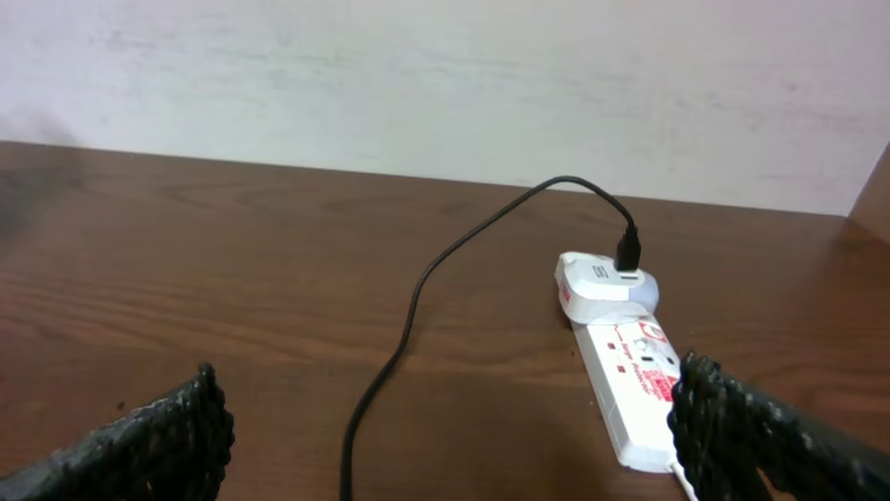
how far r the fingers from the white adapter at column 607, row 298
10.2 inches.
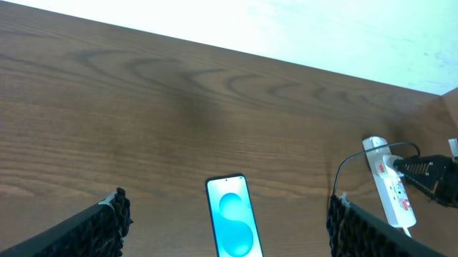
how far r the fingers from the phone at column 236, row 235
12.6 inches.
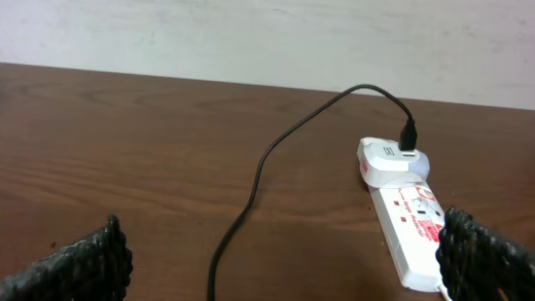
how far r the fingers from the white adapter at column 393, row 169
10.2 inches.
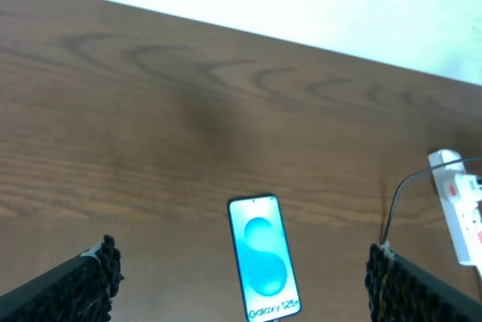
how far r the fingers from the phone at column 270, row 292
12.3 inches.
